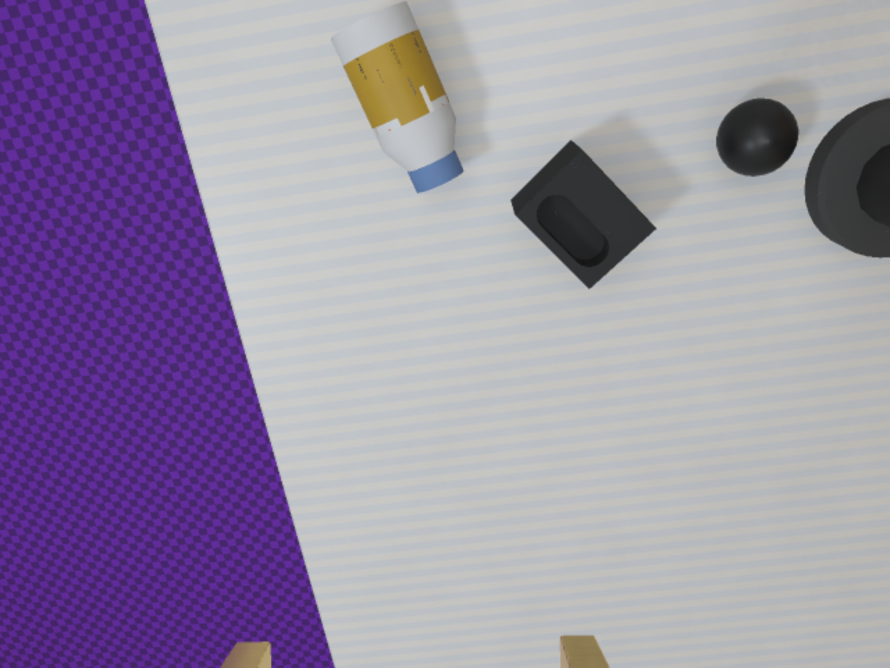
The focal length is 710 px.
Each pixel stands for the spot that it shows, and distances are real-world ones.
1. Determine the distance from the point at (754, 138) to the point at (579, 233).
0.104 m
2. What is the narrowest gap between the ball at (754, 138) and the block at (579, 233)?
0.052 m
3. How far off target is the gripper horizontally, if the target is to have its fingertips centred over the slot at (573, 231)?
0.080 m
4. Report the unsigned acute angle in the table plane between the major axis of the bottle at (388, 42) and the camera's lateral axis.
66°
